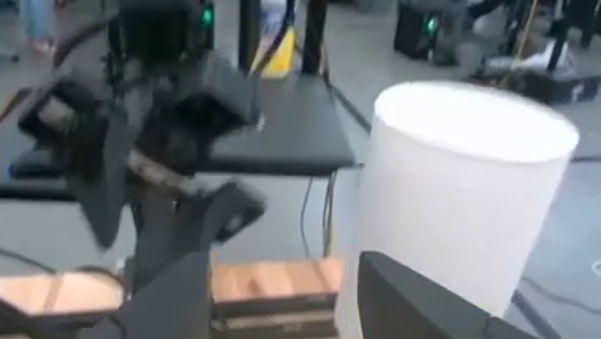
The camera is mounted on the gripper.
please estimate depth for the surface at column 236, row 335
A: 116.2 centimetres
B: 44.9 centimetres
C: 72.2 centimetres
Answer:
C: 72.2 centimetres
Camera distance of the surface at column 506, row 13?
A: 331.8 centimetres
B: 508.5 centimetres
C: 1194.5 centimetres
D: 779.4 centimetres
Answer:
B: 508.5 centimetres
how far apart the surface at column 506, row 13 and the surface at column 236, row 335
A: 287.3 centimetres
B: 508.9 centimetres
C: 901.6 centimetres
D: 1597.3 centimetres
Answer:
B: 508.9 centimetres
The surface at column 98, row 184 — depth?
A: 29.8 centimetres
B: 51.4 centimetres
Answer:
A: 29.8 centimetres
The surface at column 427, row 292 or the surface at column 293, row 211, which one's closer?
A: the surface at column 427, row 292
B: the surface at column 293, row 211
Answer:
A: the surface at column 427, row 292
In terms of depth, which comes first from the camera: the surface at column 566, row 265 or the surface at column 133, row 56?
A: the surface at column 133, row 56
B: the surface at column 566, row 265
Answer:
A: the surface at column 133, row 56
